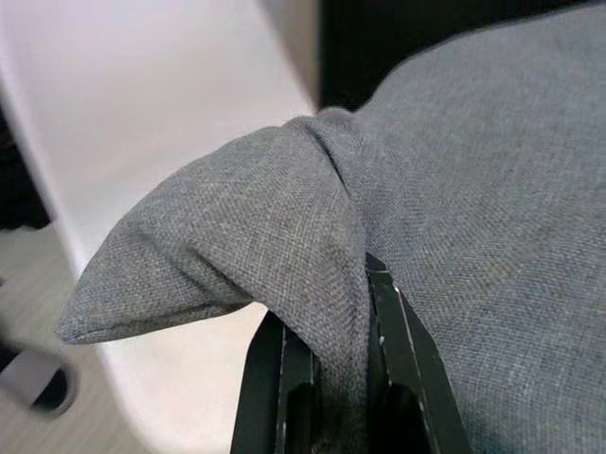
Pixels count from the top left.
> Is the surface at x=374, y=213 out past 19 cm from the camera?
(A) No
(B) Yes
(A) No
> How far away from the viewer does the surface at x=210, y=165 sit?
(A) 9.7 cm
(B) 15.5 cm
(A) 9.7 cm
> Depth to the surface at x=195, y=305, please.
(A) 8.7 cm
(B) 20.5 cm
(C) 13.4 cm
(A) 8.7 cm
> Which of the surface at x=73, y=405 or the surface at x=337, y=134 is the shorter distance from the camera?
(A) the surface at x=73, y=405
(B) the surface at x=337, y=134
(B) the surface at x=337, y=134
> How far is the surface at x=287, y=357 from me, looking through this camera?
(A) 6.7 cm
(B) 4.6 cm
(A) 6.7 cm
